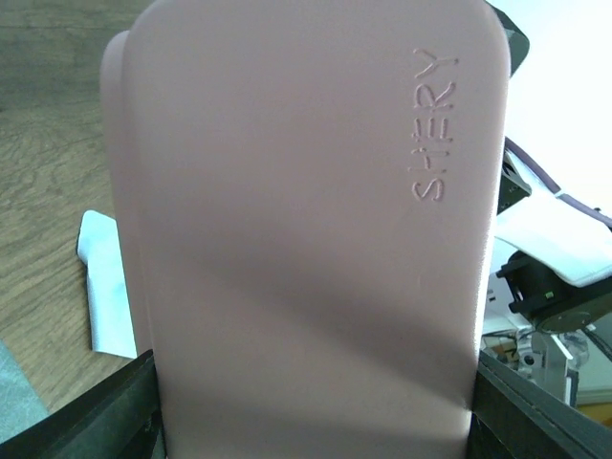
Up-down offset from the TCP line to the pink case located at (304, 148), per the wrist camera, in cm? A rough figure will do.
up: 6
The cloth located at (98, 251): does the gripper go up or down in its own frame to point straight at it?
down
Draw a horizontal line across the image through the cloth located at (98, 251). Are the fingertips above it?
No
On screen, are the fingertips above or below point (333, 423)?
Above
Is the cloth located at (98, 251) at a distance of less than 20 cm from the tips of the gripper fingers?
No
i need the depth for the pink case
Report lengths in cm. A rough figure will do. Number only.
6
